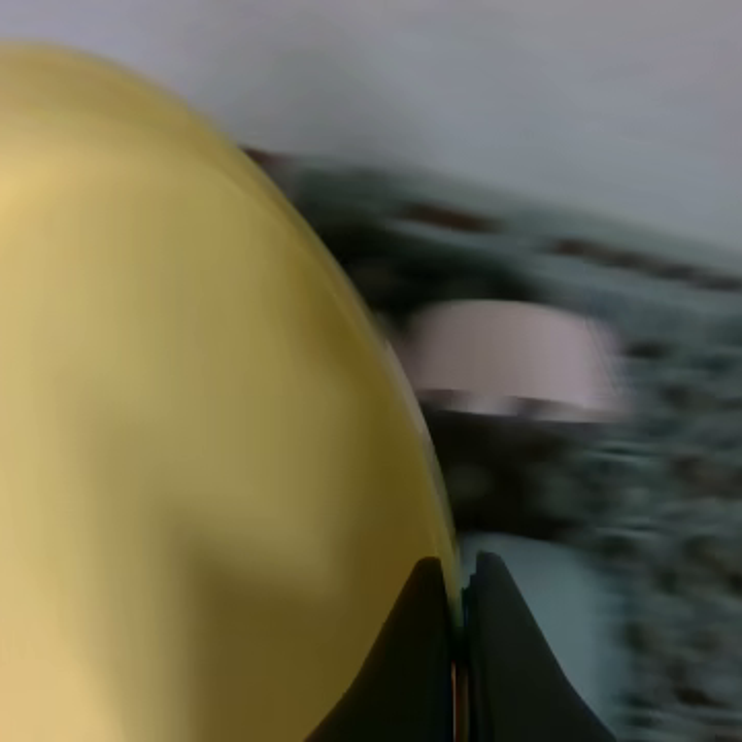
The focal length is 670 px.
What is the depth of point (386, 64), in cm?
38.4
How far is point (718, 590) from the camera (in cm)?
44.2
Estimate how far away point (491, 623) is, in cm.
7.3
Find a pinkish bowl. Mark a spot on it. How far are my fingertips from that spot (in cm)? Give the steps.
Where the fingertips would meet: at (443, 614), depth: about 9.5 cm
Pinkish bowl: at (501, 355), depth: about 35.5 cm
Forward = object depth - fingertip depth = 35.5 - 9.5 = 26.0 cm
Right of the fingertips: about 3.0 cm
Down from the fingertips: about -4.1 cm
Distance = sqrt(forward^2 + right^2 + down^2) = sqrt(26.0^2 + 3.0^2 + (-4.1)^2) = 26.5 cm
